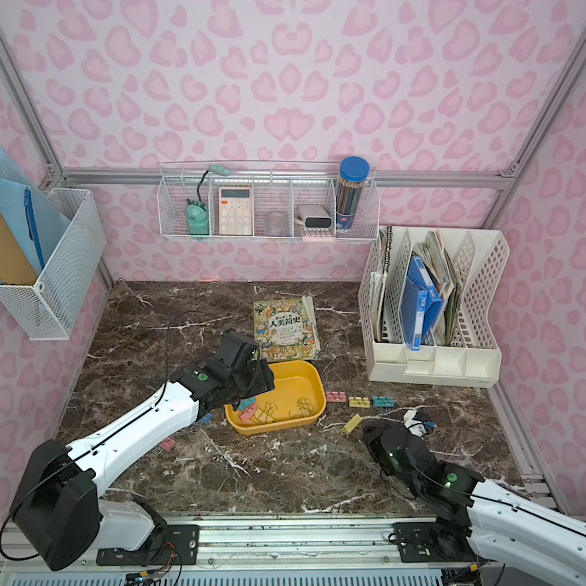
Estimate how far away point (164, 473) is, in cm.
84.5
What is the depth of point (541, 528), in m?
0.51
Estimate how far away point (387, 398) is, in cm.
95.7
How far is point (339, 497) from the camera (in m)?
0.81
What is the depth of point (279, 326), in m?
1.11
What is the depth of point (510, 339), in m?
1.03
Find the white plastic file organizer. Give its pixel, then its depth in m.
(429, 294), 0.879 m
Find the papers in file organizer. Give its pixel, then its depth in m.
(434, 254), 0.939 m
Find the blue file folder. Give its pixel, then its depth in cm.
(421, 301), 88.2 cm
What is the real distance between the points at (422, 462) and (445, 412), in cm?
35.9
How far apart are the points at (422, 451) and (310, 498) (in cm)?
30.0
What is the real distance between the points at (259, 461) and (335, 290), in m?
0.60
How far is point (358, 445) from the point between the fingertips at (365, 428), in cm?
5.6
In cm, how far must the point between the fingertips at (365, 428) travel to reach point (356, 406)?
8.2
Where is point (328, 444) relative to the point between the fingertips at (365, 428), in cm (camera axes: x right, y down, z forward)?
-8.1, 4.9, 2.9
